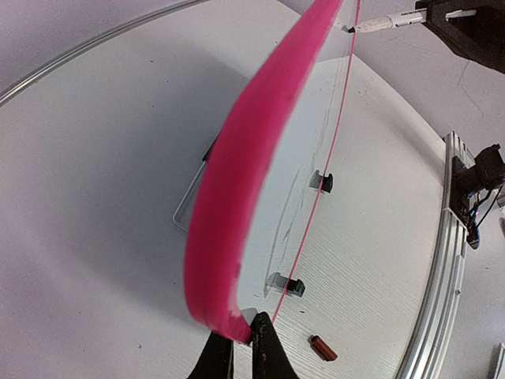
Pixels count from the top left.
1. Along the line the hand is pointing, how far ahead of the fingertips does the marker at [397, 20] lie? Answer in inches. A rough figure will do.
Close to 4 inches.
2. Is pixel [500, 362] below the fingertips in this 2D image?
Yes.
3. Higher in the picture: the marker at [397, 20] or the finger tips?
In the picture, the marker at [397, 20] appears higher than the finger tips.
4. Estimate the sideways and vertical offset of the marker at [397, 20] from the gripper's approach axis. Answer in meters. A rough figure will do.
Shift 0.10 meters right and 0.13 meters up.
